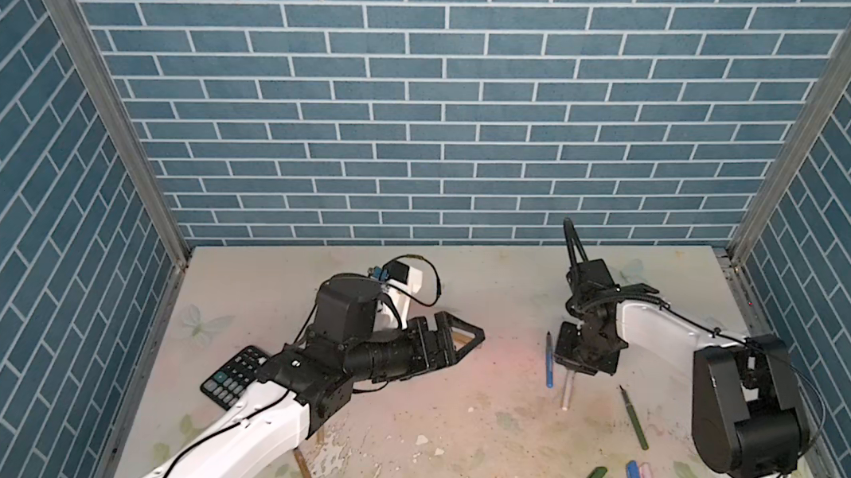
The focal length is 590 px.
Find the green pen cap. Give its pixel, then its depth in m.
(599, 473), 0.923 m
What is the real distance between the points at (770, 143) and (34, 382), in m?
1.263
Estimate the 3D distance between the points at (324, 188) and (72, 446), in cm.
61.2
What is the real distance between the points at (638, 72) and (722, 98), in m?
0.161
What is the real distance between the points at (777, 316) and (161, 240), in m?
1.249
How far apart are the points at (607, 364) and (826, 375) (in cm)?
40.0
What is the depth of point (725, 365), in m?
0.580
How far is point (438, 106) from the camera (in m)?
1.013
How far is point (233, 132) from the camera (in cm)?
105.0
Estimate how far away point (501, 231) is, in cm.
123.1
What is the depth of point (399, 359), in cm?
69.3
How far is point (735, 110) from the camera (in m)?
1.026
